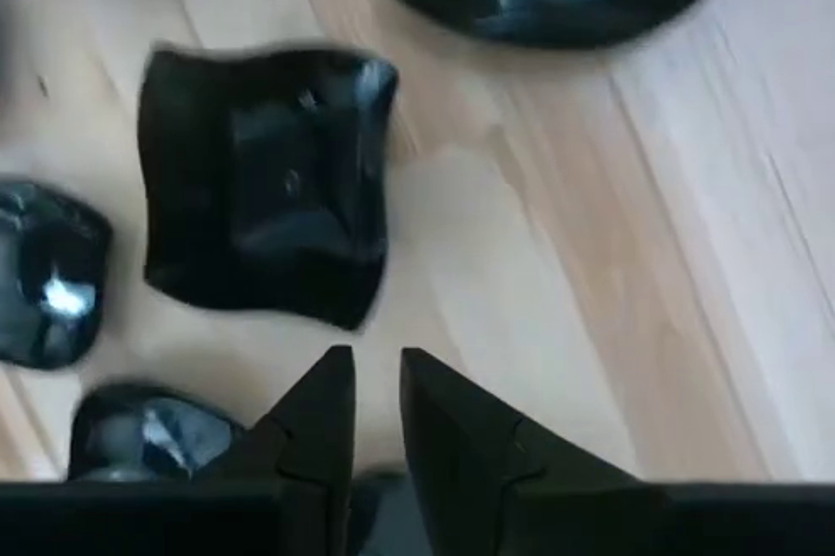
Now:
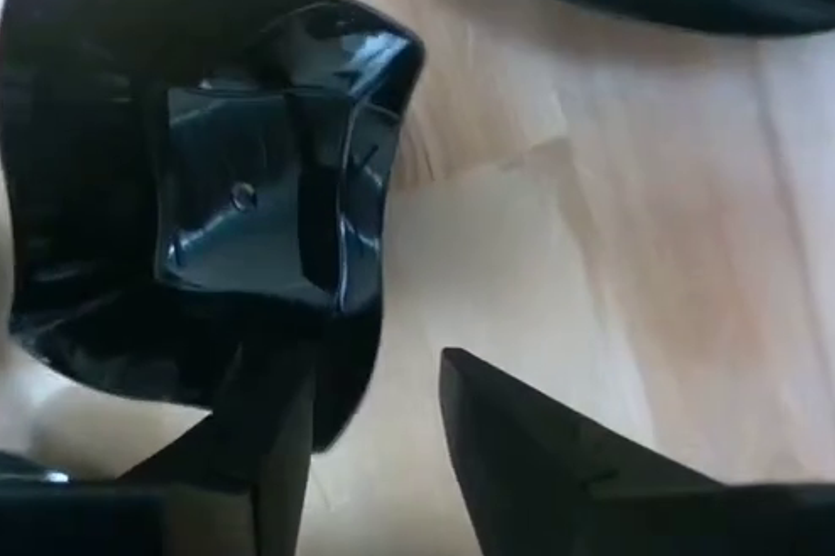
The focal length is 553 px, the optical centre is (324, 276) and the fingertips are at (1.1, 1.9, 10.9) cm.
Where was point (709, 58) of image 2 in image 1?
[573, 65]
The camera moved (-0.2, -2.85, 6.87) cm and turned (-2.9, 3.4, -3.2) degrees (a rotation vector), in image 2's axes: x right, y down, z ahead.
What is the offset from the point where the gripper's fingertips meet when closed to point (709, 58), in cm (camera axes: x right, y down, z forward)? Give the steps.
In image 1: (573, 65)
Lens distortion: small
Without the rotation = (573, 65) rotated by (2.9, -3.4, 3.2) degrees = (551, 52)
Parallax in x = 551 - 709 = -158 px
Pixels from centre = 551 - 324 = 227 px
Depth = (focal length * move right - pixels from centre * move ahead) / parallax = (553 * (-0.2) - 227 * 6.87) / (-158) = (-110.6 - 1559.49) / (-158) = -1670.09 / (-158) = 10.6 cm
Right of the camera = (x - centre x) * depth / focal length = (709 - 324) * 10.6 / 553 = 7.4 cm
Down from the camera = (y - centre y) * depth / focal length = (58 - 276) * 10.6 / 553 = -4.2 cm
Offset = (right, down, depth) - fingertips = (7.4, -4.2, 10.6) - (1.1, 1.9, 10.9) = (6.3, -6.1, -0.3) cm
Between the fingers? no
